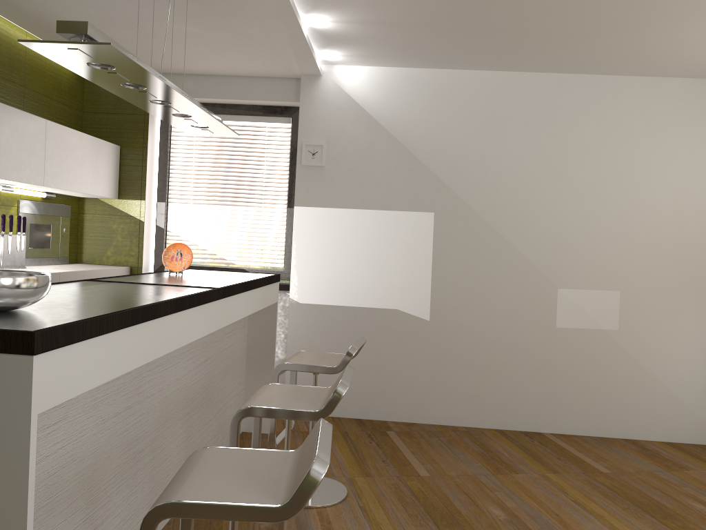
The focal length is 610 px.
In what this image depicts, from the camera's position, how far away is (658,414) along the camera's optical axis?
4.66 meters

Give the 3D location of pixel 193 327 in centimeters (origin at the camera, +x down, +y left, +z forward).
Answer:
(25, 65, 249)

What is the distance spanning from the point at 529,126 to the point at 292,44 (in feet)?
6.23

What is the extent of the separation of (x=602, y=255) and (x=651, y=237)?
39 cm

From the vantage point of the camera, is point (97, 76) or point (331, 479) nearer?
point (97, 76)

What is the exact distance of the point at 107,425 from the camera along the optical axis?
7.31ft

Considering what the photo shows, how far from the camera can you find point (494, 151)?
469 centimetres

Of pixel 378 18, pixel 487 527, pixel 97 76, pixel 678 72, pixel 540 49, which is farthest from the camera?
pixel 678 72

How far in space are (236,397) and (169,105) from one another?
2.04 meters

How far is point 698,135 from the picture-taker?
458 centimetres

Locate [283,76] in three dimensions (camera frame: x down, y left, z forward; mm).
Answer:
(-1493, 551, 4859)

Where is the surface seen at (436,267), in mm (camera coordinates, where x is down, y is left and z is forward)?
(19, -651, 4749)

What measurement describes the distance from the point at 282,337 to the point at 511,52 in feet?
9.03

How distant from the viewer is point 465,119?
470 centimetres

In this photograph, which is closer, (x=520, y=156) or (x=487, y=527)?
(x=487, y=527)

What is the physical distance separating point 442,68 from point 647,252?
2094 mm

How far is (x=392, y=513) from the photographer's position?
3.15 m

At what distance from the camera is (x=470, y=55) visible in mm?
4338

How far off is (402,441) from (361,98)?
8.50 ft

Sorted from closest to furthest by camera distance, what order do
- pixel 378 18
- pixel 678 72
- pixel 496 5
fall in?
pixel 496 5 < pixel 378 18 < pixel 678 72

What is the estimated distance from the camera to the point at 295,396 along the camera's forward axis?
2.49 meters

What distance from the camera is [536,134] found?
15.3ft

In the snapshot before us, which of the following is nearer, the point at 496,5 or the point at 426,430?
the point at 496,5
